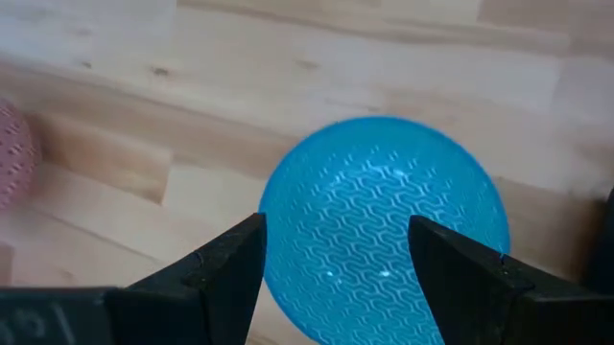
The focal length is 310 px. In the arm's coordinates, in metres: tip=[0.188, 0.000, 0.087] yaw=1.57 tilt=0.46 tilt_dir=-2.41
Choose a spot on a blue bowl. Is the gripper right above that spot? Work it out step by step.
Blue bowl: at (378, 171)
Spot straight below the gripper: (357, 210)
Gap right in the image ~ 0.010 m
Gap up in the image ~ 0.019 m
Image right, in the arm's axes = (cos(yaw), sin(yaw)) = (cos(1.57), sin(1.57)) = (0.001, 1.000)
Image up, in the arm's axes = (-sin(yaw), cos(yaw)) = (-1.000, 0.001)
Move = gap right * image right + gap up * image up = 0.010 * (0.001, 1.000) + 0.019 * (-1.000, 0.001) = (-0.019, 0.010) m
Goal = tip + move = (0.188, 0.000) + (-0.019, 0.010) = (0.169, 0.010) m
Distance to move = sqrt((-0.019)**2 + 0.010**2) = 0.021 m
Lined up (within 0.02 m)? 0.021 >= 0.02, so no
